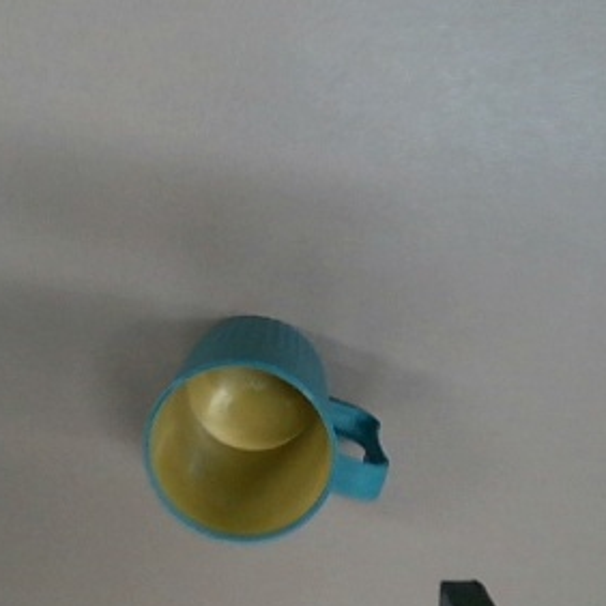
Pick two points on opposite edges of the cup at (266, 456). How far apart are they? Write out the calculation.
Actual size ≈ 8.3 cm
Endpoints: (185, 363), (314, 512)
Size in pixels = √((314 − 185)² + (512 − 363)²) = 197 px
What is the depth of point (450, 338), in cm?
42.8
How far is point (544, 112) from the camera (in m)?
0.40
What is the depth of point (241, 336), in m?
0.39
